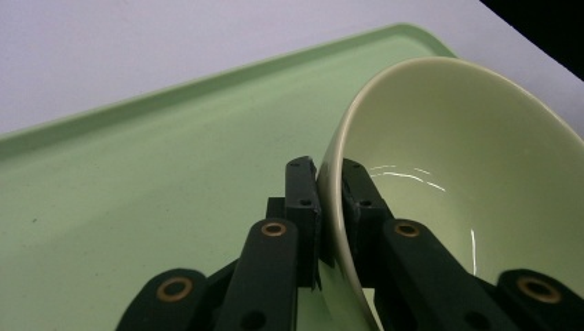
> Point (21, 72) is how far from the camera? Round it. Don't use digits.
Fifteen centimetres
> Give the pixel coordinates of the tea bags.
Not found
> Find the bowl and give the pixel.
(455, 179)
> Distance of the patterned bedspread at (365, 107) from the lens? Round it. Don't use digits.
Not in view
